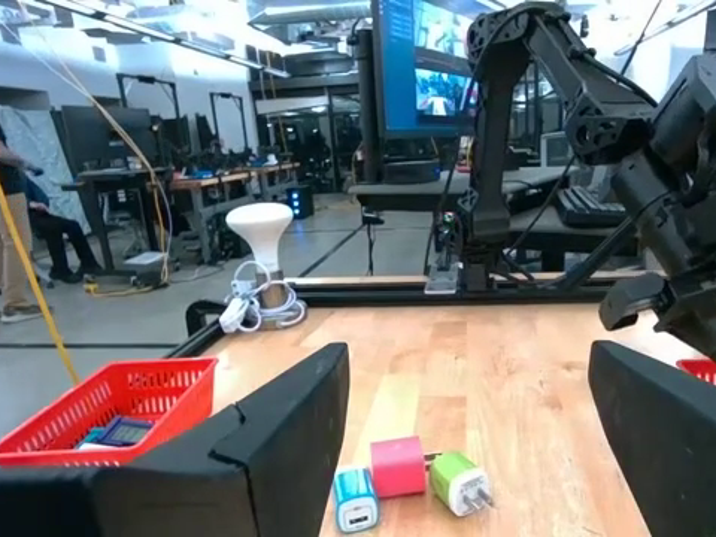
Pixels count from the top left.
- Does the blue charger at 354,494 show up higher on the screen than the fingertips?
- no
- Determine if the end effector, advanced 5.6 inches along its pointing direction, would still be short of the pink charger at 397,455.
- yes
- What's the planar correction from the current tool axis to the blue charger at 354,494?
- 2.3 inches to the left and 8.2 inches down
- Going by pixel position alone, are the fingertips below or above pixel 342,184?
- below
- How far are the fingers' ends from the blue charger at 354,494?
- 10.8 inches
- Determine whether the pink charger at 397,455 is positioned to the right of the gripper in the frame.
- no
